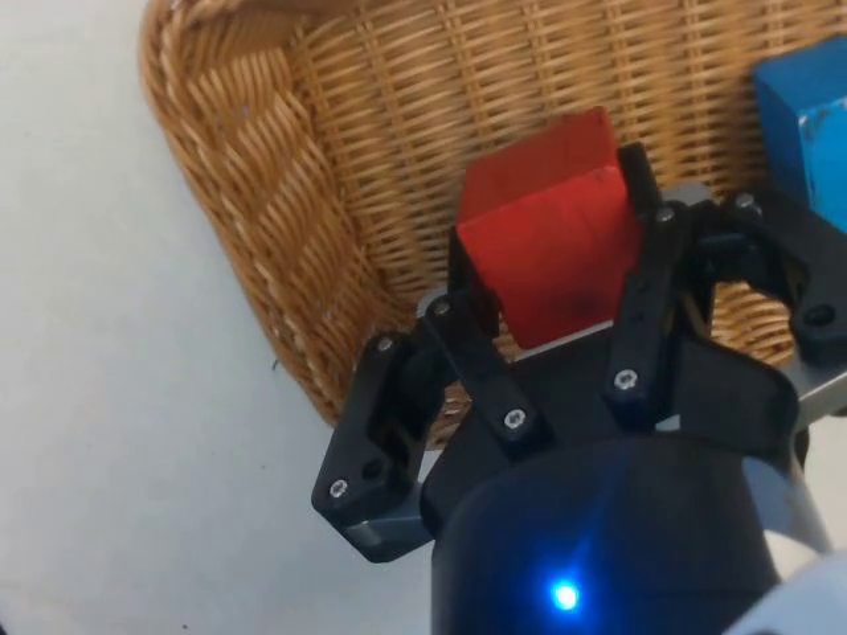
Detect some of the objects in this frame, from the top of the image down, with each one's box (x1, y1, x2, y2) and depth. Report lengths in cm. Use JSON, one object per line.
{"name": "wicker basket", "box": [142, 0, 847, 422], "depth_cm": 30.2}
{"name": "blue cube", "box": [754, 37, 847, 230], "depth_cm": 24.2}

